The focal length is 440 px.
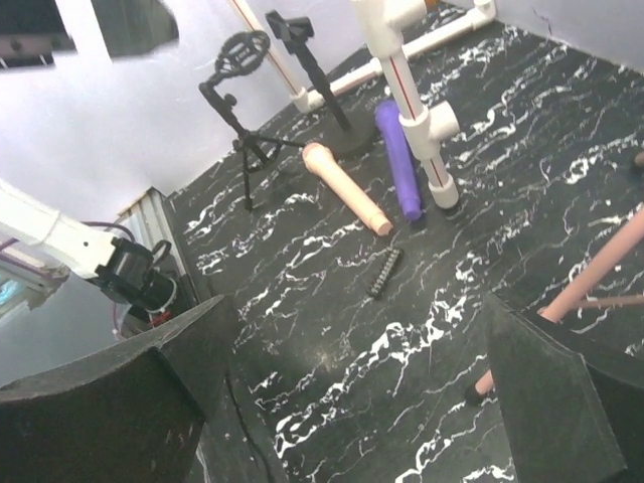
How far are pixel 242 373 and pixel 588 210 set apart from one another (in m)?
0.505

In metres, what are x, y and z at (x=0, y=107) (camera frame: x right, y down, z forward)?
(-0.545, -0.229, 0.796)

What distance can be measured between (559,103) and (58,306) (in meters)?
0.993

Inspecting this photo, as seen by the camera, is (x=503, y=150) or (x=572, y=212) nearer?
(x=572, y=212)

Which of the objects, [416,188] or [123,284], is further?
[123,284]

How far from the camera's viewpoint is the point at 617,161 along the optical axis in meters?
0.520

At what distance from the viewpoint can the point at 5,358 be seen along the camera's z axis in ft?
2.993

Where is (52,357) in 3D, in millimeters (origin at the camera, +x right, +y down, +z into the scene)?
(-493, 214, 845)

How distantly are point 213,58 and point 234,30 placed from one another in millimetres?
68

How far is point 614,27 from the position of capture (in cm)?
57.3

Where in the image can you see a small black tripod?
(244, 130)

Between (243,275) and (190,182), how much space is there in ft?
1.053

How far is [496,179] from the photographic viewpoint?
1.941 ft

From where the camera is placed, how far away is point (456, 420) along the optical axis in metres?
0.454

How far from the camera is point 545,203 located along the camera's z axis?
53.6 centimetres

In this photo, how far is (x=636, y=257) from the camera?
0.450 meters

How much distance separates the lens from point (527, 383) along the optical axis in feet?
0.338

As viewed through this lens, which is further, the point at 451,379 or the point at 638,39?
the point at 638,39
